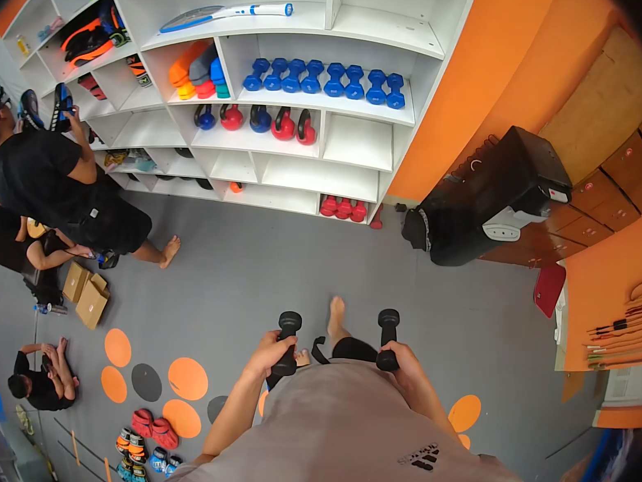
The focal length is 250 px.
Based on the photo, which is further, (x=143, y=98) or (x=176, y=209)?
(x=176, y=209)

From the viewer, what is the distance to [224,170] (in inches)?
56.03

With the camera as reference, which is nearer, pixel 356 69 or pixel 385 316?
pixel 385 316

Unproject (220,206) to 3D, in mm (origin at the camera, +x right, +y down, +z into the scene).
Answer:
(-735, -251, 1731)

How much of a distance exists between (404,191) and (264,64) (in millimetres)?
1333

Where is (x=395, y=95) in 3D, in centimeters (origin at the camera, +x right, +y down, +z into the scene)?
(28.0, -53.2, 78.5)

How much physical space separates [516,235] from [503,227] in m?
0.14

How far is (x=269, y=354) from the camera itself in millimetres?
435

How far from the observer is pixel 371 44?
78.3cm

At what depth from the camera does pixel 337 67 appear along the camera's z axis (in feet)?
2.78

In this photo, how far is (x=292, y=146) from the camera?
1208mm

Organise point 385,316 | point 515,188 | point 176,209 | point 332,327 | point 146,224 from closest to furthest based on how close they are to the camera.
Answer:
point 385,316, point 515,188, point 146,224, point 332,327, point 176,209

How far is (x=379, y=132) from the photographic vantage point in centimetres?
119.9

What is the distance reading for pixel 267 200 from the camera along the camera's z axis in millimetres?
1766

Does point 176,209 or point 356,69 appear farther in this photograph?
point 176,209

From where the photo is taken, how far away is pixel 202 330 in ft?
5.27

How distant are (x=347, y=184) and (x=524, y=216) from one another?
3.454ft

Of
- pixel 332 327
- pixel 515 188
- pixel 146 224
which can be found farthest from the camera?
pixel 332 327

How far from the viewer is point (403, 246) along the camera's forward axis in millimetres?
1724

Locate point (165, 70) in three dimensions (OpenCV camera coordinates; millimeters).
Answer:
(-685, -772, 772)

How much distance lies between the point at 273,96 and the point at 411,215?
127.5cm

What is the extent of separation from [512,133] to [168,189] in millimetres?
2304

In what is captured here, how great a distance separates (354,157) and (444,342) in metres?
1.73
